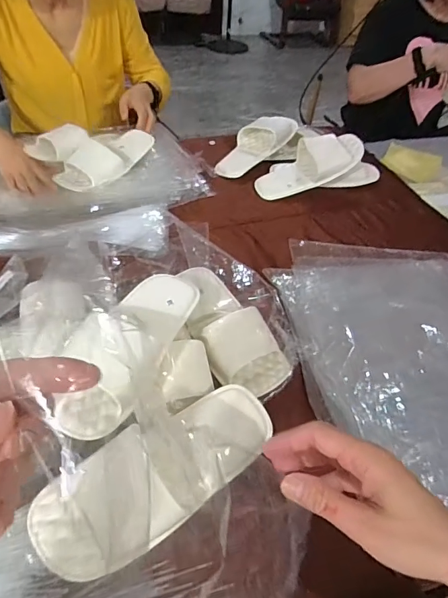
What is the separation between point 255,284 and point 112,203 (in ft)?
1.185

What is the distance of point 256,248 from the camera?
0.771 meters

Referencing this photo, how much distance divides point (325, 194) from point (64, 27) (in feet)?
2.448

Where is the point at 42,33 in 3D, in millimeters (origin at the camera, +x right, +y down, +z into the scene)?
(-431, -629, 1007)

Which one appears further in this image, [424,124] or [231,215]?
[424,124]

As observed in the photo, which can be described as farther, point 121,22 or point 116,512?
point 121,22

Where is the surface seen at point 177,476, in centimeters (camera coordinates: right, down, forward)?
(-4.8, 18.0, 43.2)

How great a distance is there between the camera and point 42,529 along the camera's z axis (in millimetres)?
396

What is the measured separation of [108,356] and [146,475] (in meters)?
0.133

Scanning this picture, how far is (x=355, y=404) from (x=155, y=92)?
3.145 feet

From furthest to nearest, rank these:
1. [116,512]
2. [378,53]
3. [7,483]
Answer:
[378,53] → [116,512] → [7,483]

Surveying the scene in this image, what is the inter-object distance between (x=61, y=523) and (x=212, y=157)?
0.900 m

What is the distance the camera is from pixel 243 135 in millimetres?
1005

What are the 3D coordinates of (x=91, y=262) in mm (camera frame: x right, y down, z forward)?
(-195, -54, 625)

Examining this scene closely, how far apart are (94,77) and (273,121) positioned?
0.483 metres

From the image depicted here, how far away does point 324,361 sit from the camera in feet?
1.768

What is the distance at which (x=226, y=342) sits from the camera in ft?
1.774

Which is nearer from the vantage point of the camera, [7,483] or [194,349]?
[7,483]

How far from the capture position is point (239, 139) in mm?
1005

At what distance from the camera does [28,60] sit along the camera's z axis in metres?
1.036

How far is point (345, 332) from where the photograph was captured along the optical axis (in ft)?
1.767

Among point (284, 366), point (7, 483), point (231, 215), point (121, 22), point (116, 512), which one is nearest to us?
point (7, 483)

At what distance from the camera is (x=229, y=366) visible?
1.763 feet
